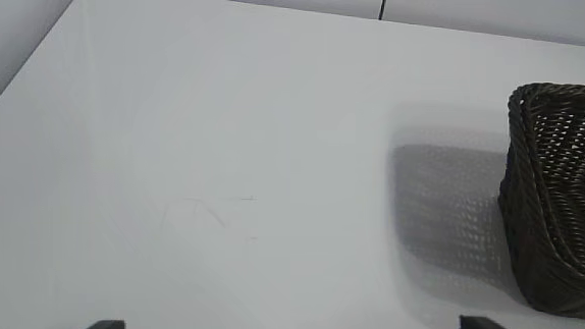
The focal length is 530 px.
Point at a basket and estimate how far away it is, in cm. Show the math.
Location: (566, 204)
Opposite edges: (557, 84), (557, 315)
Size in pixels = 315 − 84 = 231 px
Real size ≈ 19.5 cm
Depth = focal length × real size / size in pixels = 530 × 19.5 / 231 = 44.7 cm
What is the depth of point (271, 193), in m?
0.462
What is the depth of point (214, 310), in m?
0.387
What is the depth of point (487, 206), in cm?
47.5
